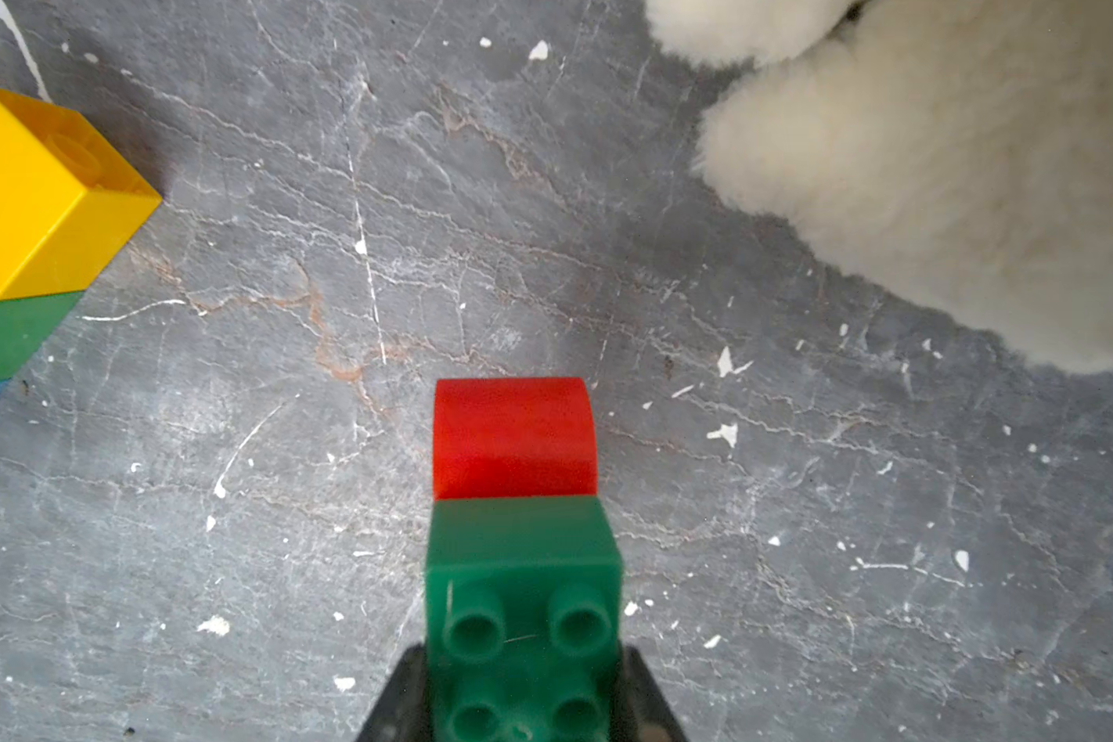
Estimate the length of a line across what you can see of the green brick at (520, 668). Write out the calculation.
True size ≈ 2.9 cm
Opposite edges: (430, 668), (616, 668)
Size in the image = 616 - 430 = 186 px
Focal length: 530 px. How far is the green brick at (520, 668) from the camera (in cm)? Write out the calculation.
Depth = focal length × true size / size in the image = 530 × 2.9 / 186 = 8.3 cm
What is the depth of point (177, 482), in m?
0.180
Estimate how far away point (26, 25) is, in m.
0.148
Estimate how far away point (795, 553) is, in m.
0.200
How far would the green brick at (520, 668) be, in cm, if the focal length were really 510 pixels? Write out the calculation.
Depth = focal length × true size / size in the image = 510 × 2.9 / 186 = 8.0 cm
